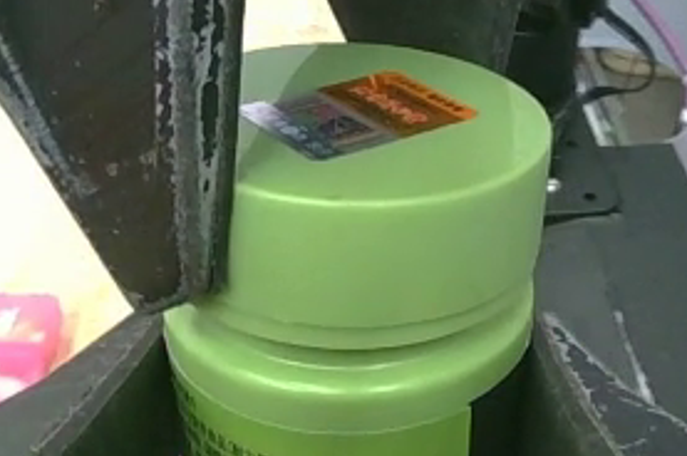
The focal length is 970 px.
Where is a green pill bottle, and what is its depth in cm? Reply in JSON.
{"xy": [345, 375], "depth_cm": 10.9}
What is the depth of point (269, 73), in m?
0.13
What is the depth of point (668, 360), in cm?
41.8
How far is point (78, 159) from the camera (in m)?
0.10
